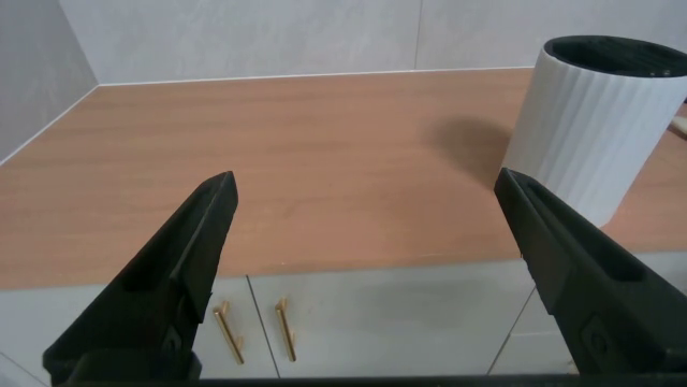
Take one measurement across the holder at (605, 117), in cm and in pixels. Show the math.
Real size: about 14.1 cm
Endpoints: (534, 73), (654, 148)
Apparent size = sqrt((654 - 534)^2 + (148 - 73)^2) = 142 px
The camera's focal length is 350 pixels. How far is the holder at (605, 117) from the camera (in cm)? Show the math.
Distance = focal length * real size / apparent size = 350 * 14.1 / 142 = 34.8 cm
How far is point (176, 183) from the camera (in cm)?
52.3
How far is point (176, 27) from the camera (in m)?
0.757
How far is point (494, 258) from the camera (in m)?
0.409
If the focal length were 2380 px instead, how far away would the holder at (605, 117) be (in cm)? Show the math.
Distance = focal length * real size / apparent size = 2380 * 14.1 / 142 = 236.3 cm
